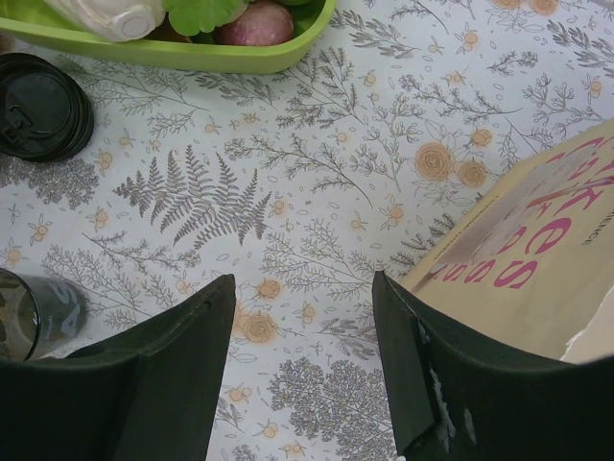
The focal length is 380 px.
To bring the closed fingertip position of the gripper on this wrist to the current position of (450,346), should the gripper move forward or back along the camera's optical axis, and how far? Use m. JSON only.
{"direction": "back", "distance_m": 0.071}

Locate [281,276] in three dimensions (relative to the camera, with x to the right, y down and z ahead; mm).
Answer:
(-25, 41, 372)

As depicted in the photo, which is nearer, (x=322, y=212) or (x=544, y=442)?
(x=544, y=442)

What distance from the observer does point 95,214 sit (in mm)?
375

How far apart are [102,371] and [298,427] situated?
349 millimetres

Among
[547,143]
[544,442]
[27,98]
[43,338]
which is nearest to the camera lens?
[544,442]

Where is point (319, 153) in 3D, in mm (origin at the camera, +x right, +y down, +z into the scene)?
(13, -82, 382)

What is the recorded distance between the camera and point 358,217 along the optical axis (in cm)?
37.7

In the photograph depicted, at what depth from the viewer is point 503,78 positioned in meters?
0.39

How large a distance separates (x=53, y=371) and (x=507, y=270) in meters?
0.19

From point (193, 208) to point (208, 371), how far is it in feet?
0.94

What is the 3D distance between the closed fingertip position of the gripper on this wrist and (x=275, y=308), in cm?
22.9

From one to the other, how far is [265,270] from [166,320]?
27.6 centimetres

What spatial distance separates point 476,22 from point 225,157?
29.9 centimetres

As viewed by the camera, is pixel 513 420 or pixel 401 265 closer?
pixel 513 420

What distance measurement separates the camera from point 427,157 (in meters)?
0.38

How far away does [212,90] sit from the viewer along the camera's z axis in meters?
0.39

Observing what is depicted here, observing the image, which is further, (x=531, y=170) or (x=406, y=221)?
(x=406, y=221)

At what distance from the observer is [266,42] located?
32.6 centimetres

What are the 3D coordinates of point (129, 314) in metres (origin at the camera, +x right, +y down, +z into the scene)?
(-0.175, 0.078, 0.368)

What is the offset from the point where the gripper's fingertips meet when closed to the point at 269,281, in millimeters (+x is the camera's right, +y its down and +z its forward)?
(-36, 27, 222)

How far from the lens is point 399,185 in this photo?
1.246ft

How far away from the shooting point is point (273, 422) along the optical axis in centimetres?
36.1

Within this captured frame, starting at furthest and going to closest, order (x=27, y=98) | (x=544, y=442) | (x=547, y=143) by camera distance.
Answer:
(x=547, y=143) > (x=27, y=98) > (x=544, y=442)

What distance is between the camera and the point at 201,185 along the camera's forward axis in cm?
37.9

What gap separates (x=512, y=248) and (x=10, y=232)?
44.3 centimetres

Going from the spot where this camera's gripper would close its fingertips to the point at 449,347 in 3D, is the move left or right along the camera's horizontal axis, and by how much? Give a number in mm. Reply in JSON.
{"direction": "right", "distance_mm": 31}
